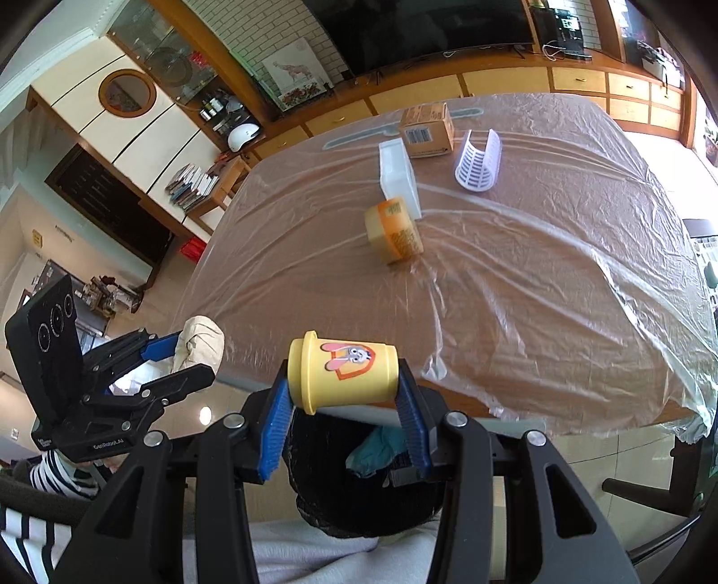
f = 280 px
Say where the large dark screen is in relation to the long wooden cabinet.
On top of the cabinet
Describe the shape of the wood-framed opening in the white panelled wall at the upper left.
Round
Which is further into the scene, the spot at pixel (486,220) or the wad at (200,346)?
the spot at pixel (486,220)
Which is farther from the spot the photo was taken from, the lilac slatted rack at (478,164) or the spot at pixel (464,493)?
the lilac slatted rack at (478,164)
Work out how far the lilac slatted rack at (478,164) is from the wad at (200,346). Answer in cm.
approximately 27.9 cm
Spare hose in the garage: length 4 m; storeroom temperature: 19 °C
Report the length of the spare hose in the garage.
The spare hose in the garage is 4 m long.
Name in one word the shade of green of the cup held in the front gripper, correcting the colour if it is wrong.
Yellow
